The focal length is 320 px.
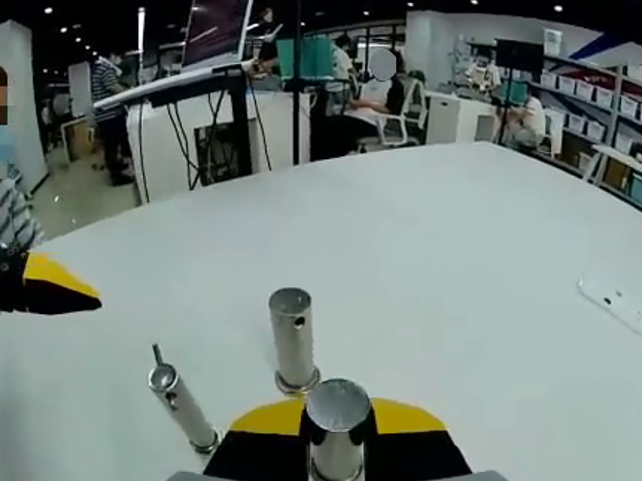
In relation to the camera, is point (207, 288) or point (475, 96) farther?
point (475, 96)

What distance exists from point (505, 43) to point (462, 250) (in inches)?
154.84

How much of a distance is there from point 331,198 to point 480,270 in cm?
20.6

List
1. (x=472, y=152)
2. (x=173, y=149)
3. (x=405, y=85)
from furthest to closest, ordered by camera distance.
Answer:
(x=405, y=85)
(x=173, y=149)
(x=472, y=152)

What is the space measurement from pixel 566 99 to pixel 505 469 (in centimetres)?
541.0

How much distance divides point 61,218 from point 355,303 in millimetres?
3085

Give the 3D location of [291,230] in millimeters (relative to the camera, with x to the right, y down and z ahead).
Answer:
(-31, -11, 329)

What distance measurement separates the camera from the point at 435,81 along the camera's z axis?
5170 millimetres

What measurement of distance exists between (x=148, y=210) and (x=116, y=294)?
177 mm

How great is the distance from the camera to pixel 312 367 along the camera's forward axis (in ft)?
0.529

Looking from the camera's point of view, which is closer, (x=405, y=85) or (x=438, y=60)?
(x=405, y=85)

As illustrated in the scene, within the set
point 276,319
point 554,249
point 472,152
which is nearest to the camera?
point 276,319

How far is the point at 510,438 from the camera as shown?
128 millimetres

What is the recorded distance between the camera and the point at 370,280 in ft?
0.842

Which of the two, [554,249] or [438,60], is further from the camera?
[438,60]

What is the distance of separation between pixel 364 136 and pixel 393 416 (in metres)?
2.411

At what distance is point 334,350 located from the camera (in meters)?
0.193

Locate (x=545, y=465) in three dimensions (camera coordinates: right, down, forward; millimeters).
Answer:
(127, 122, 107)

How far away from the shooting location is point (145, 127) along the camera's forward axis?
5.360ft

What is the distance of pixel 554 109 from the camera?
3597mm

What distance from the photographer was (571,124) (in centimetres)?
340.2

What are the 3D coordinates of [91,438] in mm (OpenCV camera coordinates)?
(-134, 112, 119)

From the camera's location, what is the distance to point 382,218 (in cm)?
35.6
